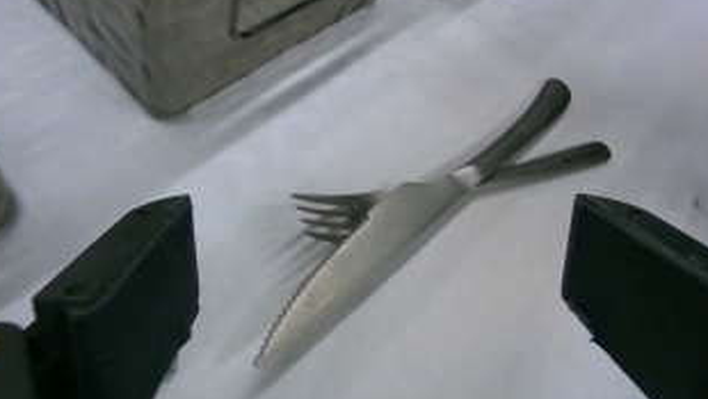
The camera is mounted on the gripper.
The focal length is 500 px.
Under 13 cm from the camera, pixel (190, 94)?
No.
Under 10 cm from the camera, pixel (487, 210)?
No.
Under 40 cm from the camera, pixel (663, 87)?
Yes.
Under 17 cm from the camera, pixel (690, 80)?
No.
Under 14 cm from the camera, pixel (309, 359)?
No.
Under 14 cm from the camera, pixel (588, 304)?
Yes.
